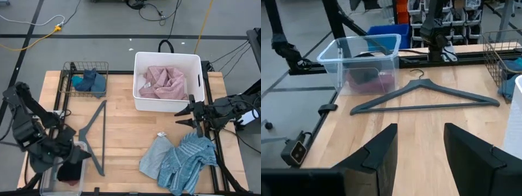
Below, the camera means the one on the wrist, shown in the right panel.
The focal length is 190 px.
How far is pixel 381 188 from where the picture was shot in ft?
0.21

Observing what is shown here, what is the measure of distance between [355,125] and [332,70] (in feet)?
0.66

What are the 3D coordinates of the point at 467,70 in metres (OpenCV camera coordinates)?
(0.293, -0.107, 0.703)

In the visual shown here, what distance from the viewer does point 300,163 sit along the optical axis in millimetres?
469

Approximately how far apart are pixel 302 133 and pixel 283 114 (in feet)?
6.17

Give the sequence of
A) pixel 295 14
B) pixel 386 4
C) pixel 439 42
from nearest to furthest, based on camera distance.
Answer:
pixel 439 42
pixel 386 4
pixel 295 14

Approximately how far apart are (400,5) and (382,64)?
244.1 cm

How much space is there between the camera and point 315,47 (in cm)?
342.3

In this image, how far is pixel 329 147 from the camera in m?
0.51

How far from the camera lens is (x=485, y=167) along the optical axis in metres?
0.06

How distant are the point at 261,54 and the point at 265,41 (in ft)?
2.39

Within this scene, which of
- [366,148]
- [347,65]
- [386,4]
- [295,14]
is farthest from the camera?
[295,14]

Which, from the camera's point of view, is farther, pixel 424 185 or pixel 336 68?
pixel 336 68

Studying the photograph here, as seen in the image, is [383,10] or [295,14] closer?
[383,10]

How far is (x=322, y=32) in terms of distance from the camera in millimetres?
4017

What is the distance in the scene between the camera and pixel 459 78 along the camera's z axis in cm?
66.7

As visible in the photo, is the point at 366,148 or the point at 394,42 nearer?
the point at 366,148

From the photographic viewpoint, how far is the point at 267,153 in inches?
67.00

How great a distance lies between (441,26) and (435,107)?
1.001ft

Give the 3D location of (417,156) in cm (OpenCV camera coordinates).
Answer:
(6.2, 14.2, 44.3)

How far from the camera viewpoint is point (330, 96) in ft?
7.45

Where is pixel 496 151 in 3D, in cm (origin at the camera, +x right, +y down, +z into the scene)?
(3.9, 2.0, 6.6)

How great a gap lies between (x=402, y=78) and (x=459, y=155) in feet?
2.14
